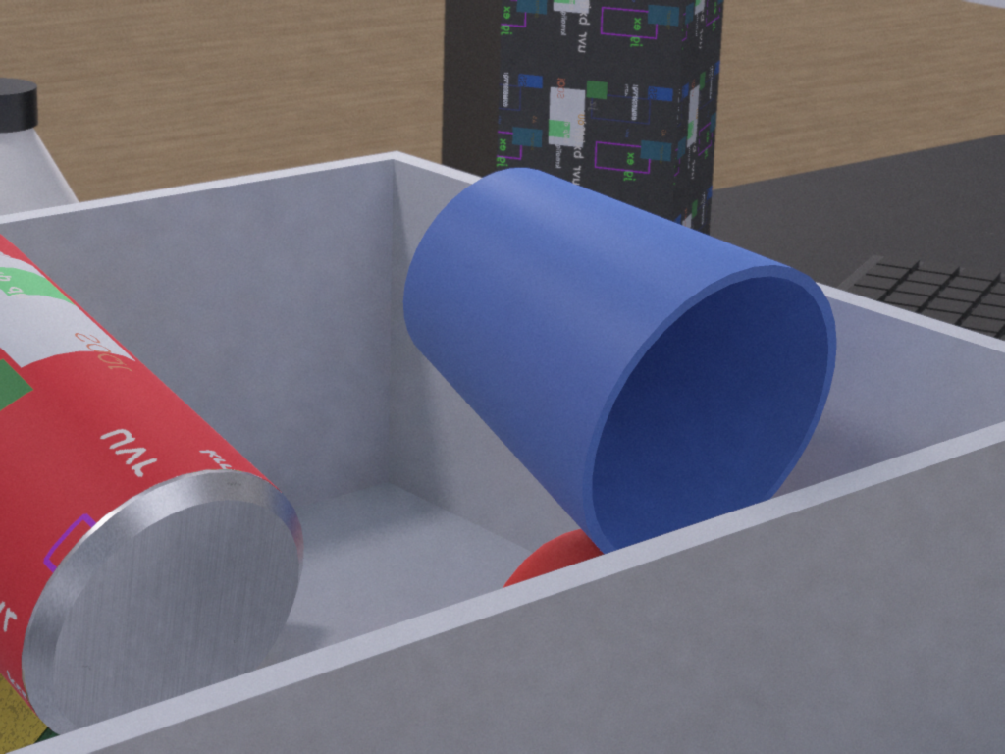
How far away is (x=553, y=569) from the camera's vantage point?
56.0 centimetres

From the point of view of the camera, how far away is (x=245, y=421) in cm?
73.1

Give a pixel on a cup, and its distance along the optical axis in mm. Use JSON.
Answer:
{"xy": [575, 323], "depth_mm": 525}

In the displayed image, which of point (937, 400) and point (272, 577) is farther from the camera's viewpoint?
point (937, 400)

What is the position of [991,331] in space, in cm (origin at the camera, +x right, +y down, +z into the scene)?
(20.5, -1.9, 92.4)

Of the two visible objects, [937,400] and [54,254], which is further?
[54,254]

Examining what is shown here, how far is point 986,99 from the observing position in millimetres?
4635

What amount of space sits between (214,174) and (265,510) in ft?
11.260

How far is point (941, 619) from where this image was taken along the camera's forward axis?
505mm

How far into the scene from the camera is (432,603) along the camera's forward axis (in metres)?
0.686

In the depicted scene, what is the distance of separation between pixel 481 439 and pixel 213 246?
0.361ft

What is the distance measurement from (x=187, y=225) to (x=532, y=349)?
197mm

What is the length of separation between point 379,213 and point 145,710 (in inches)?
15.50

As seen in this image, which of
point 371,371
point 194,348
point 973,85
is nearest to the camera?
point 194,348

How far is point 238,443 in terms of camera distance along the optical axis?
28.79 inches

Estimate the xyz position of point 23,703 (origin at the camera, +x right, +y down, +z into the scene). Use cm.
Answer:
(-10.9, 7.4, 50.2)

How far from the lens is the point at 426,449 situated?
29.90 inches

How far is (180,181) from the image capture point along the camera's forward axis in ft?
12.377
